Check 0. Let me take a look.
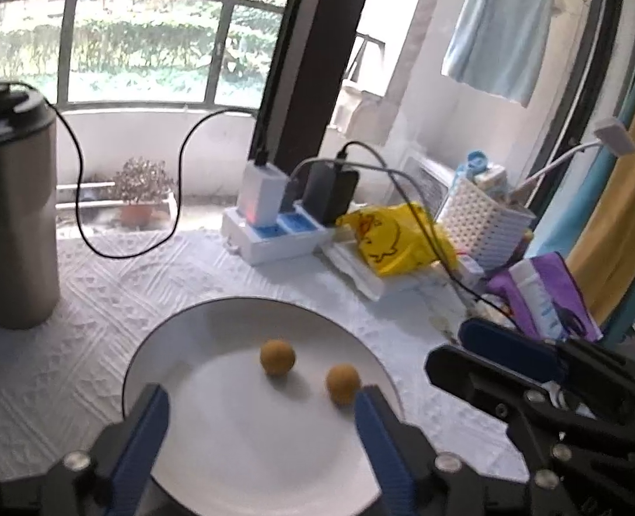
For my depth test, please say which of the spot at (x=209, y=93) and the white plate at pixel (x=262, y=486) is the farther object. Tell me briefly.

The spot at (x=209, y=93) is the farther one.

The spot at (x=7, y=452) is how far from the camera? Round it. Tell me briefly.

I'd estimate 0.12 meters.

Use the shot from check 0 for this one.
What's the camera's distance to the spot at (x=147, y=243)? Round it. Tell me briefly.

Estimated at 0.32 meters.

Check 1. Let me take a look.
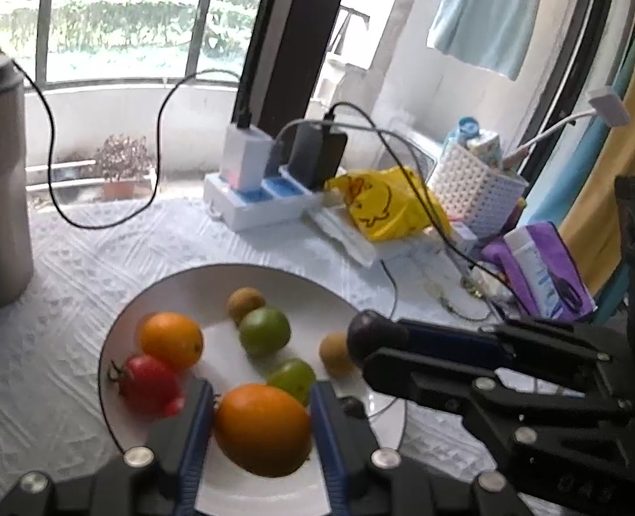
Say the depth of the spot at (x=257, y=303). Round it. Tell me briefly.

It's 0.23 meters away.

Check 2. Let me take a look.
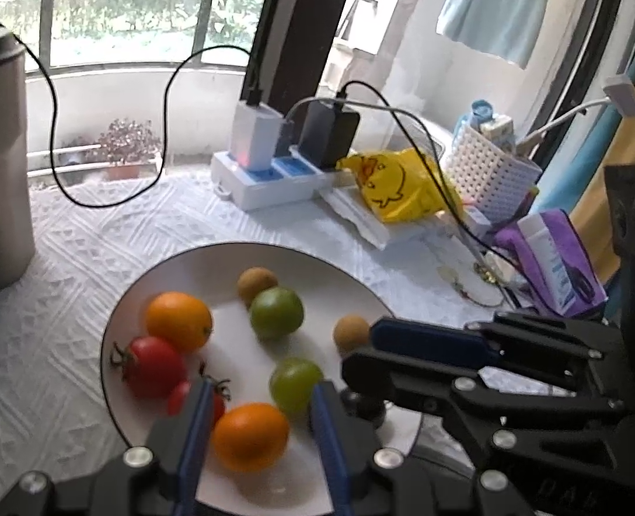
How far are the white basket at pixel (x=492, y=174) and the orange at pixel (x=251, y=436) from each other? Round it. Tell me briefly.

Around 0.40 meters.

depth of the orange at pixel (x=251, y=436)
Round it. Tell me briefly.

Around 0.13 meters.

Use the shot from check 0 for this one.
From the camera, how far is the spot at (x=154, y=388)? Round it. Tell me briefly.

The camera is 0.10 meters from the spot at (x=154, y=388).

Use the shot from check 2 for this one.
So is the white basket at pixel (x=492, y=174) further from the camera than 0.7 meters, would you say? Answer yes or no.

no

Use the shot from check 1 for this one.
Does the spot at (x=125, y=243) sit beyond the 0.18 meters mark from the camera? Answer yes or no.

yes

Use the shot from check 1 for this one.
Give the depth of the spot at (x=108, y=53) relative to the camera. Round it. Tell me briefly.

1.27 meters or so.

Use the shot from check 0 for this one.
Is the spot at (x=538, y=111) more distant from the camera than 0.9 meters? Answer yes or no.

yes

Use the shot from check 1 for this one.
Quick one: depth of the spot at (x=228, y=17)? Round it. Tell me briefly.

1.47 meters, roughly.

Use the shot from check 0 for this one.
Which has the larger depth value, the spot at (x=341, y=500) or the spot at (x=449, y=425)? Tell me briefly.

The spot at (x=449, y=425) is deeper.

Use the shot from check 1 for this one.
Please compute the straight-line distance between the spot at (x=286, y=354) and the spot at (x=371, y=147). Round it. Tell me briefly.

The distance is about 2.13 meters.

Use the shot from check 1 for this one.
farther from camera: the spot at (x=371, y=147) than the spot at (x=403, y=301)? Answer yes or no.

yes

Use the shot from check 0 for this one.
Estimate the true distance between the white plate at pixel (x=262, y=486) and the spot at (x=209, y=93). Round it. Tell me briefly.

It comes to 1.86 meters.

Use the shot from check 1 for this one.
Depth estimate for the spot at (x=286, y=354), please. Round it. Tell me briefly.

The spot at (x=286, y=354) sits about 0.23 meters away.

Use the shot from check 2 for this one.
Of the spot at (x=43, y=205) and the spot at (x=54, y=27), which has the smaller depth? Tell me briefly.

The spot at (x=43, y=205) is closer.

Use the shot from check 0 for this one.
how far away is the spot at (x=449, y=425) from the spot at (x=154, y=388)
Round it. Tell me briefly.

About 0.25 meters apart.

